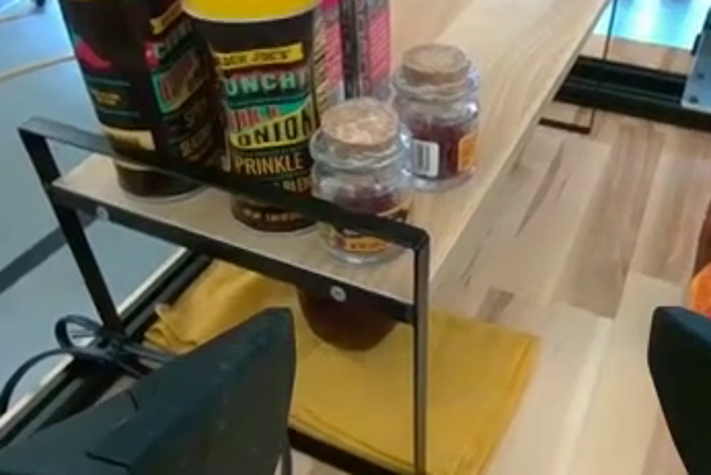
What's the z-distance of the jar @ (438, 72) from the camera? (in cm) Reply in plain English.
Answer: About 30 cm from the camera.
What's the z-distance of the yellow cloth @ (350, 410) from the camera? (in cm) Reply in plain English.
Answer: About 39 cm from the camera.
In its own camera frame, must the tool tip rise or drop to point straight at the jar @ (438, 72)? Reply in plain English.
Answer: Head up to aim at the jar @ (438, 72).
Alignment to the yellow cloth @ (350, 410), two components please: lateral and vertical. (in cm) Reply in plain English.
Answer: 4 cm to the left and 18 cm down.
